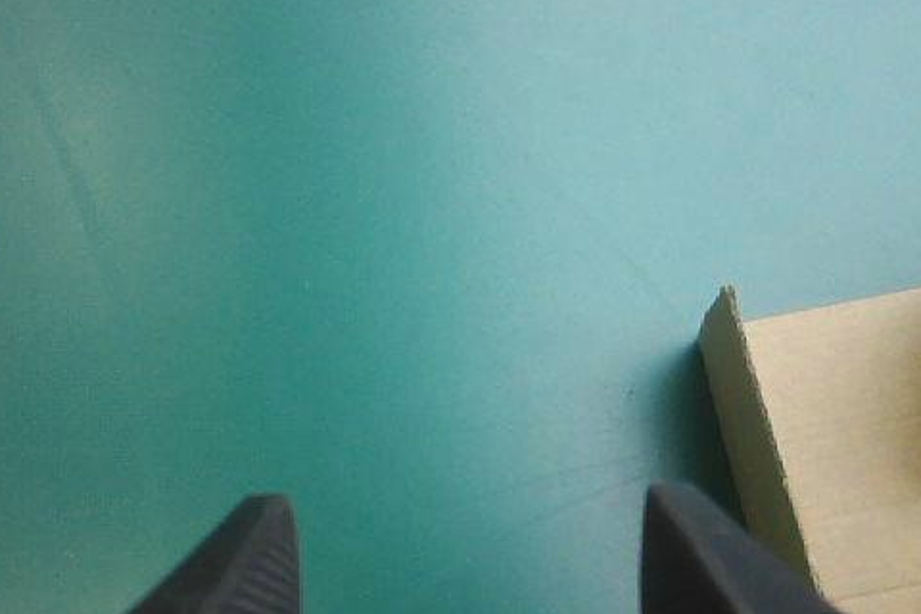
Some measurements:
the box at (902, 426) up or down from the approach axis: down
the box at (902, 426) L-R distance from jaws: 17.5 cm right
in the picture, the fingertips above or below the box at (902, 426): below
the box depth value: 37.6 cm
